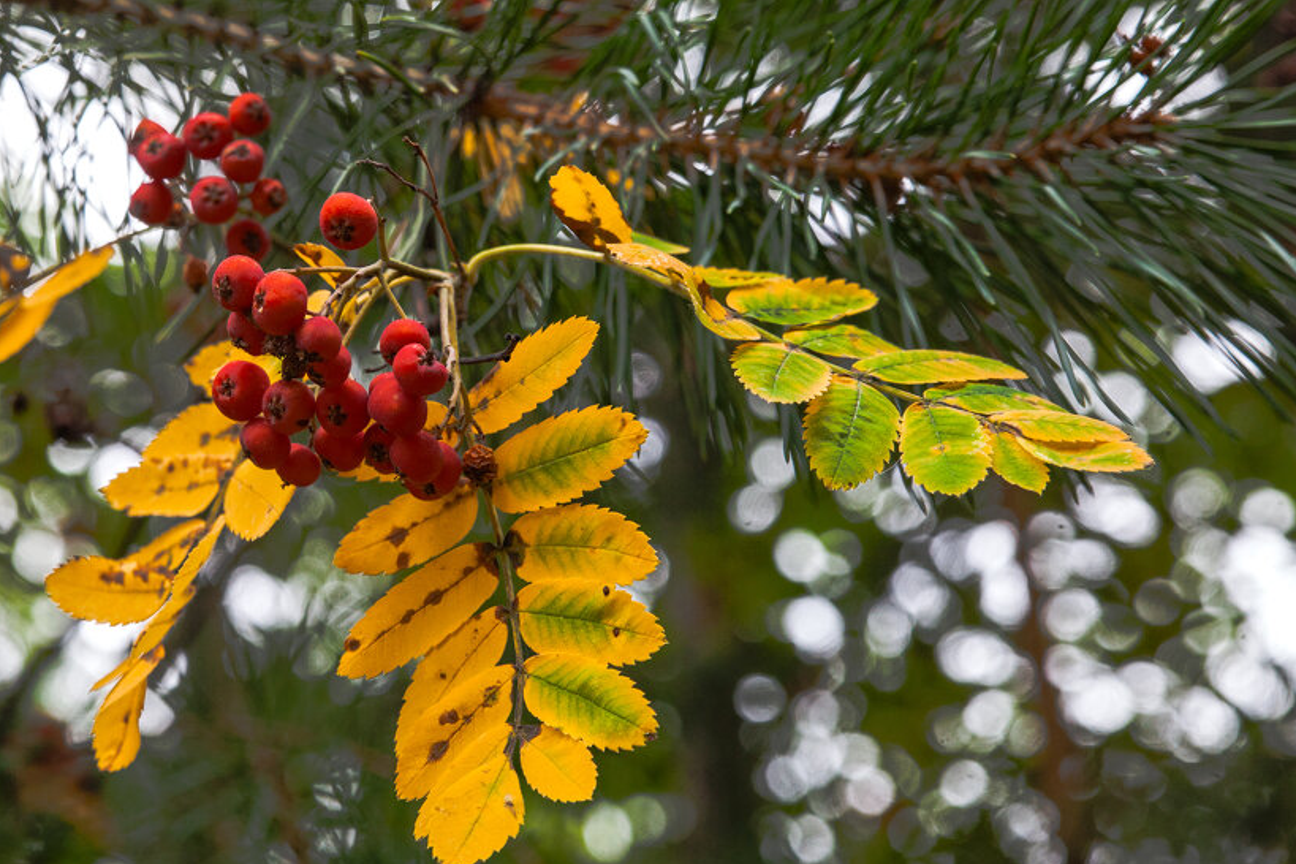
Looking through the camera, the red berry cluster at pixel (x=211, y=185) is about 11.2 inches away.
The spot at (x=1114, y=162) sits 11.8 inches from the camera.
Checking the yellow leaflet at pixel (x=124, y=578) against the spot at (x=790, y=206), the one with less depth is the yellow leaflet at pixel (x=124, y=578).
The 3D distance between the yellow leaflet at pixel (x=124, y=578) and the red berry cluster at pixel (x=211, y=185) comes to 3.1 inches.
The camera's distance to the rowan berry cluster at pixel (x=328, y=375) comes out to 9.6 inches.
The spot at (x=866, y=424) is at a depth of 9.2 inches.
